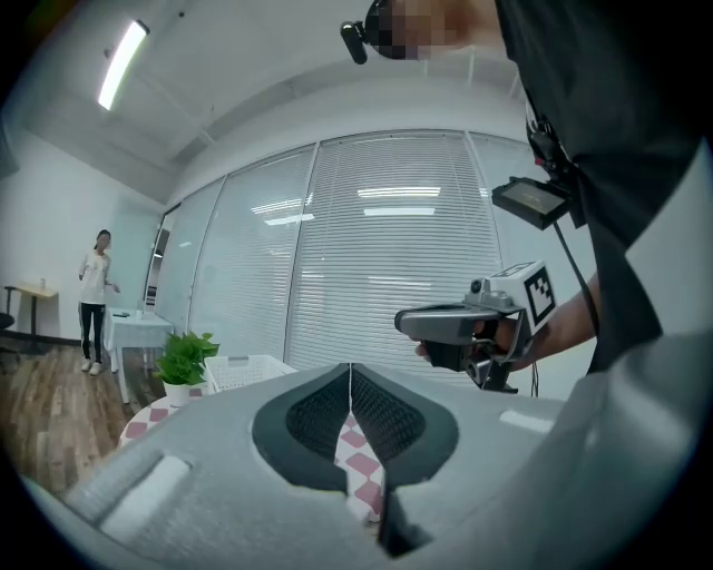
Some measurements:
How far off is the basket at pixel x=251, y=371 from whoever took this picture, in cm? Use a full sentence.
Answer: In this image, the depth of the basket at pixel x=251, y=371 is roughly 55 centimeters.
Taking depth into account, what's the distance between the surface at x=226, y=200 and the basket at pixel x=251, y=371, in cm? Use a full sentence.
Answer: Between the surface at x=226, y=200 and the basket at pixel x=251, y=371, the distance is 155 centimeters.
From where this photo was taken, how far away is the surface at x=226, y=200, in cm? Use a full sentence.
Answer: The distance from the camera to the surface at x=226, y=200 is 128 centimeters.
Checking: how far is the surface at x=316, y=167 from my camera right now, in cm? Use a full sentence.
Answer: The surface at x=316, y=167 has a depth from the camera of 107 centimeters.
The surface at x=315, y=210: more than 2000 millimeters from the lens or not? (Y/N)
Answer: N
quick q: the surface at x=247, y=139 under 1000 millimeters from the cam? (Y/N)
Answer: N
